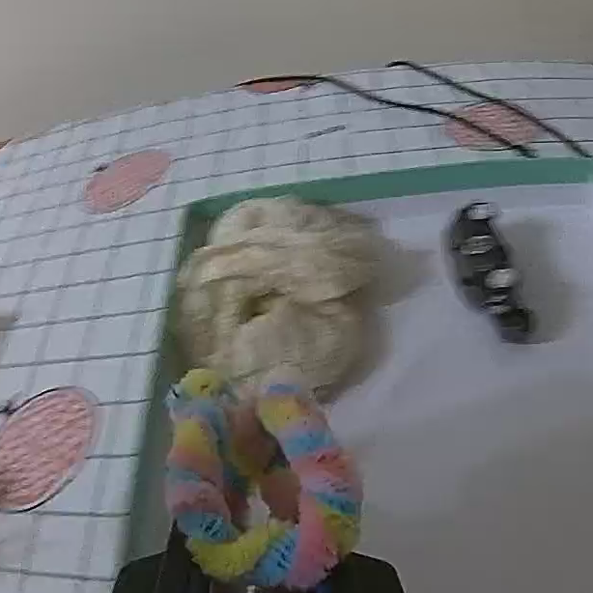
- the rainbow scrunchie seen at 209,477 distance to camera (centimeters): 10
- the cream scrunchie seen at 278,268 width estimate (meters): 0.09
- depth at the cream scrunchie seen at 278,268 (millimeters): 269
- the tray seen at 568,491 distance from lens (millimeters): 195
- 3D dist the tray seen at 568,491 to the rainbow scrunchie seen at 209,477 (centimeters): 17
